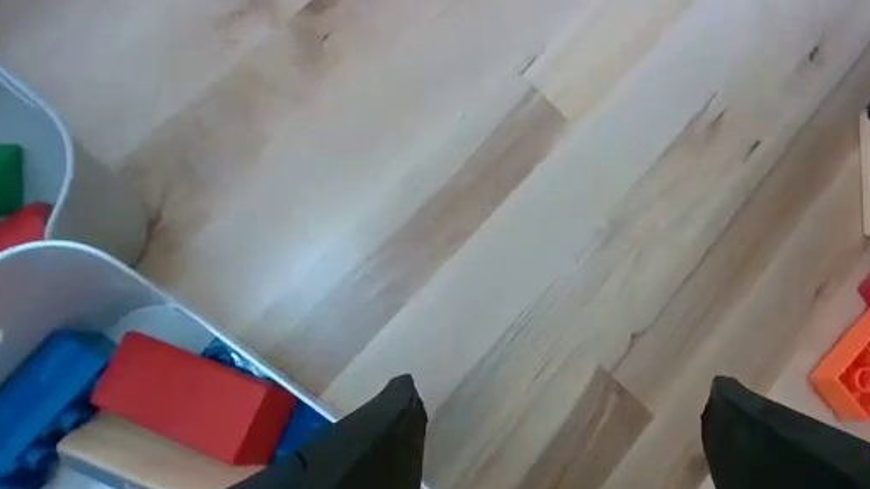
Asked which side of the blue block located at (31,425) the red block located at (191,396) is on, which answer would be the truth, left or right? Right.
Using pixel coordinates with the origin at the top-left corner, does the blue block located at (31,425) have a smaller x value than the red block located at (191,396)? Yes.
